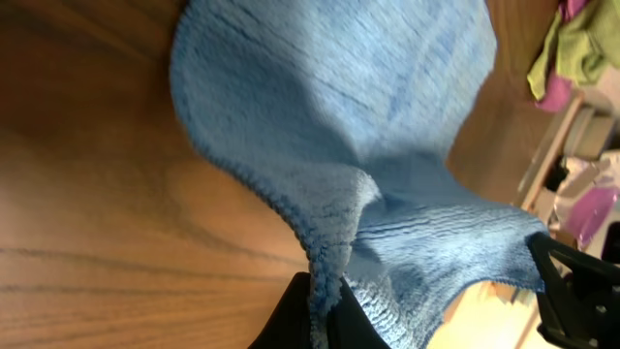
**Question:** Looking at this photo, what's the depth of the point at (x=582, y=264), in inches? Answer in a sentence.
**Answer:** From the viewpoint of this photo, the point at (x=582, y=264) is 9.7 inches away.

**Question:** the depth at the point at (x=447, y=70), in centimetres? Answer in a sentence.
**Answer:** The point at (x=447, y=70) has a depth from the camera of 25.9 centimetres.

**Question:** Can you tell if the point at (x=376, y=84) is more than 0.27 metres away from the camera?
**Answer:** No.

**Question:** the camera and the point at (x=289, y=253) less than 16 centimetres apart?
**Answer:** No.

